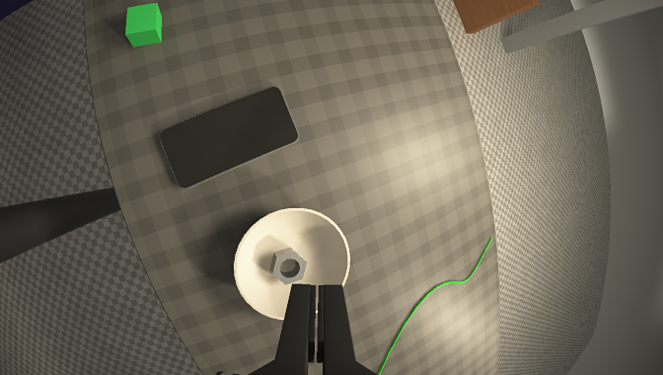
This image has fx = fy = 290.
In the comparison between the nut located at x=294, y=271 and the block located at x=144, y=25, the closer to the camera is the block.
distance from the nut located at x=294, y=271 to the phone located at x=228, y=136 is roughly 184 mm
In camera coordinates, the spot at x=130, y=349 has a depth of 937 mm.
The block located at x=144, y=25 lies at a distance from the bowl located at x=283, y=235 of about 306 mm.
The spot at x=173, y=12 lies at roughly 285 mm from the camera.
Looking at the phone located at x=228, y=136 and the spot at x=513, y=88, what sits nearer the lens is the phone located at x=228, y=136.
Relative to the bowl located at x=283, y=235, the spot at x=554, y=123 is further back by 1633 mm.
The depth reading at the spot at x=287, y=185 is 357 mm.
